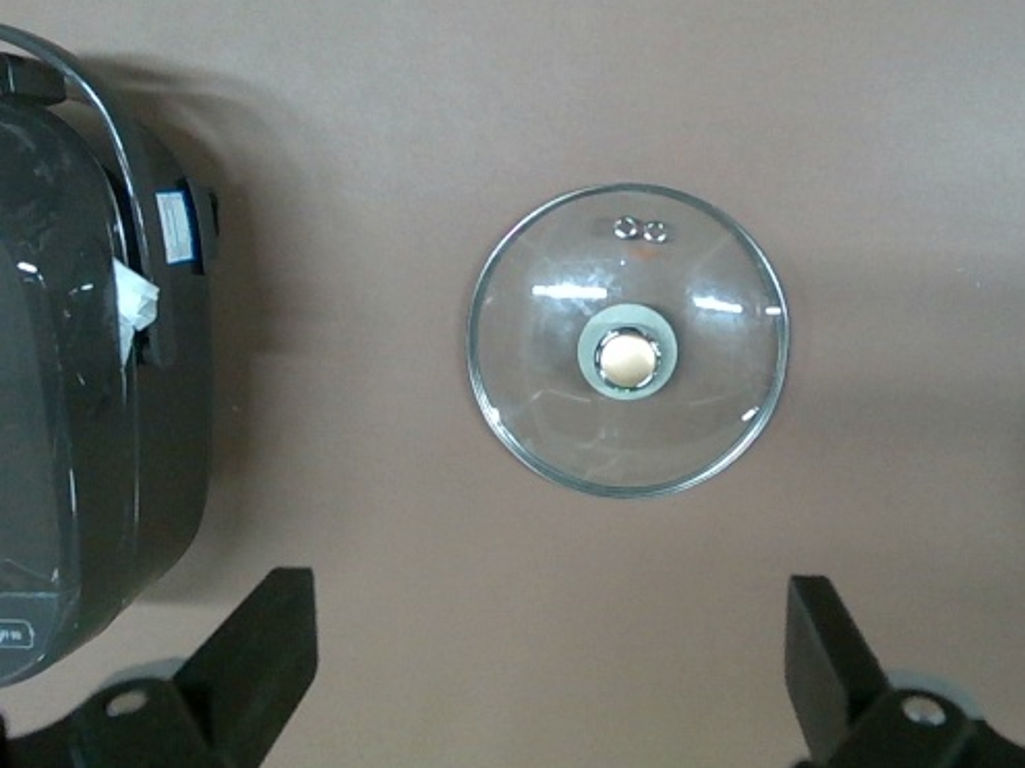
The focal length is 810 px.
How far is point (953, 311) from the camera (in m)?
0.601
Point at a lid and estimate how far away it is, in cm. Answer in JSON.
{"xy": [630, 321], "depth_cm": 57.4}
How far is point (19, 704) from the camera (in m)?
0.659
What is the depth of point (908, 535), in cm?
62.9
